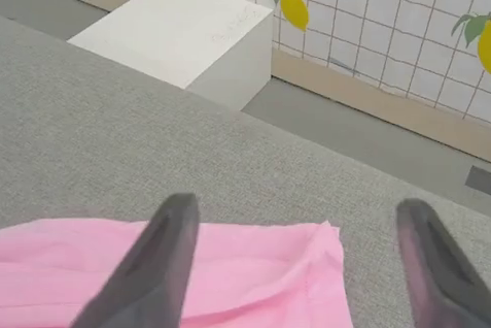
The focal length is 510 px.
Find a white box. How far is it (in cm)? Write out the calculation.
Position in the image: (181, 36)
Endpoints: (121, 5), (271, 67)
Span in pixels = sqrt((271 - 121)**2 + (67 - 5)**2) = 162 px
True span ~ 27.2 cm
Depth = focal length * true span / span in pixels = 510 * 27.2 / 162 = 85.6 cm
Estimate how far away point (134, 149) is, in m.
0.32
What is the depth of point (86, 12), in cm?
106.1
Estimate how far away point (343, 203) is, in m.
0.30
